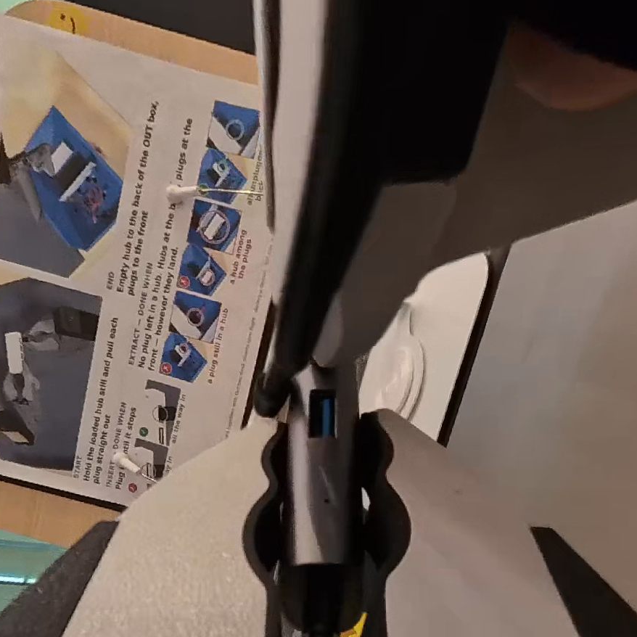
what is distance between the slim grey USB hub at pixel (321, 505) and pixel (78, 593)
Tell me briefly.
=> ~1.6 in
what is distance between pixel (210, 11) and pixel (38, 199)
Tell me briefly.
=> ~23.4 in
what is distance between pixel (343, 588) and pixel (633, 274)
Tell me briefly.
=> ~10.8 in
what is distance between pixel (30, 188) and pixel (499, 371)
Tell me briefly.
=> ~12.6 in
